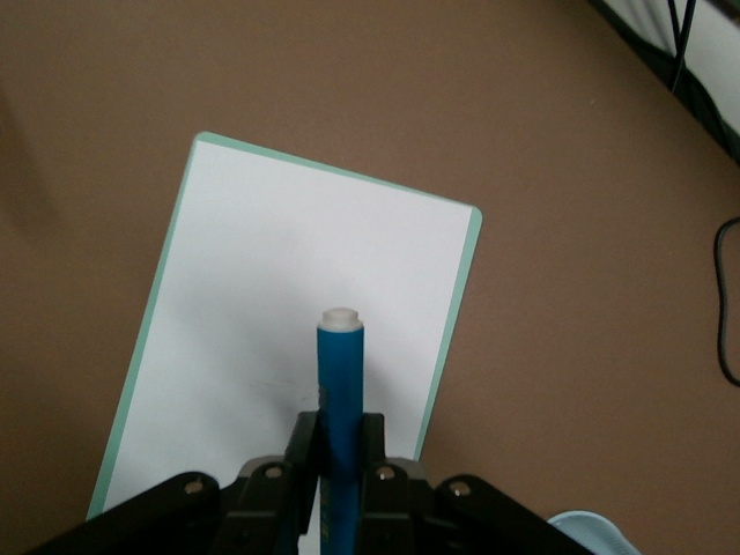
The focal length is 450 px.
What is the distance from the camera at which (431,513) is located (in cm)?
10.9

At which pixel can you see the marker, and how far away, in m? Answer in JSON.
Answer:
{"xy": [340, 369], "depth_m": 0.147}

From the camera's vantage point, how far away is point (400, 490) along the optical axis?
111 mm

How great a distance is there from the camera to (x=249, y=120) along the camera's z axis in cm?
33.0

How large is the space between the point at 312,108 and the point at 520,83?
0.525 feet

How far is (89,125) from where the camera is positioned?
32.4 centimetres

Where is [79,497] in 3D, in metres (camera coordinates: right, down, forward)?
(-0.211, 0.157, 0.319)

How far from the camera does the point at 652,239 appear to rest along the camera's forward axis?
1.127 ft

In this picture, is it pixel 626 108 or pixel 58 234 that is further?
pixel 626 108

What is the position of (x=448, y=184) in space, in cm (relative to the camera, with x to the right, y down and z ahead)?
(5.7, -7.2, 33.6)

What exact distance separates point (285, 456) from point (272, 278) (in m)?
0.209

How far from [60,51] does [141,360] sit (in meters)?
0.233

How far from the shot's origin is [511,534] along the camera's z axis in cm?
9.4

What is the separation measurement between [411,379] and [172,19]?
32.0 centimetres

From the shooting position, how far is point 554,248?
1.114 ft

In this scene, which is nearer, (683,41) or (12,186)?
(12,186)

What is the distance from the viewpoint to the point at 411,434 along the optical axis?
1.082ft
